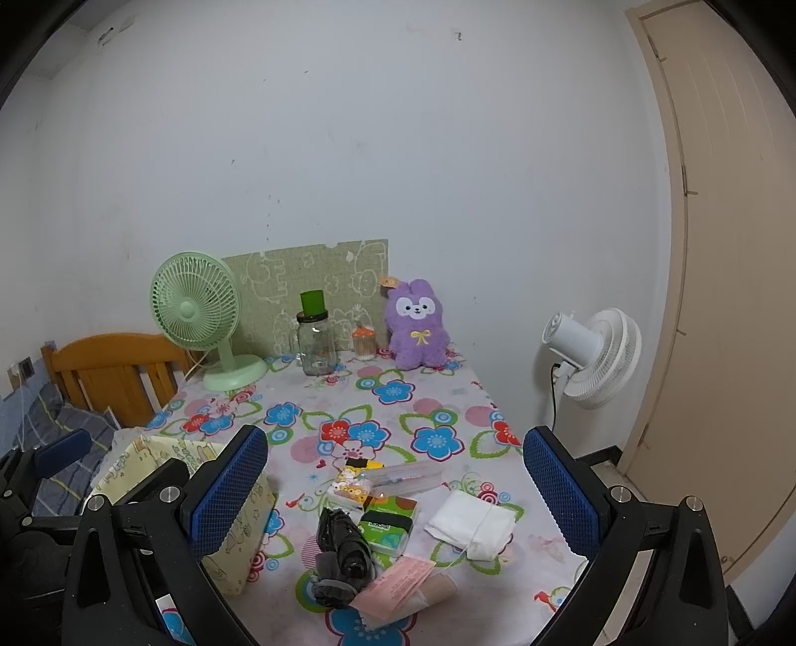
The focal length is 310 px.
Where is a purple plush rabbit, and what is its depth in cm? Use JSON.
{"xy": [413, 312], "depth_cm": 69.6}
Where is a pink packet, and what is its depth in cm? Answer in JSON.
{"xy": [404, 577], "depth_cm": 22.7}
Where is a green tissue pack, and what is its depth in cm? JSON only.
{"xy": [388, 519], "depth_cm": 29.6}
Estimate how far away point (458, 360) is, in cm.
72.0
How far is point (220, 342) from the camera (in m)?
0.58
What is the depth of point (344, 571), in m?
0.21
